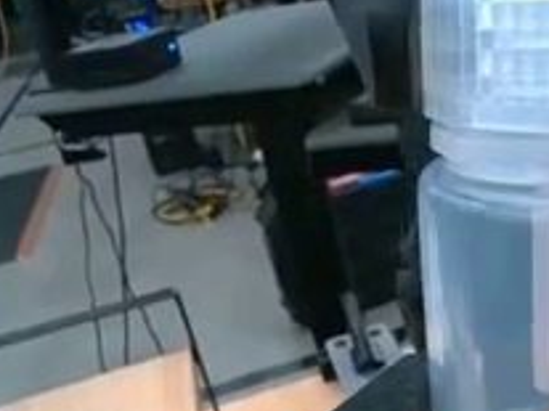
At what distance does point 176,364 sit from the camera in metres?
0.444

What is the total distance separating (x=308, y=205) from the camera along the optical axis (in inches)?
45.21

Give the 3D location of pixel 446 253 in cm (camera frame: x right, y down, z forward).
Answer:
(1.7, 0.5, 8.5)

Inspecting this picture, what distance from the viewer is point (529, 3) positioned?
0.236ft

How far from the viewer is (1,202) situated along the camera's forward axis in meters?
4.483

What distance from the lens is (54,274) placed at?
11.254 feet

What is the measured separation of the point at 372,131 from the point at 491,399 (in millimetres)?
1006

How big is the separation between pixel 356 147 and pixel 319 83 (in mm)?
89

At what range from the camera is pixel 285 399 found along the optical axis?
2.162 feet

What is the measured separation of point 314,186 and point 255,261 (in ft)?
6.376

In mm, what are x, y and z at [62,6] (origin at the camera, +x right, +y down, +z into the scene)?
(-262, -257, 1239)

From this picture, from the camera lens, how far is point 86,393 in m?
0.439

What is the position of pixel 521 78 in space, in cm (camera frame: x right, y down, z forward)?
(2.2, -1.1, 7.5)

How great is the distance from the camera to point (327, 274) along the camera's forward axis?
1.188 metres

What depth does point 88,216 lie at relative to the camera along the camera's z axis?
13.007ft
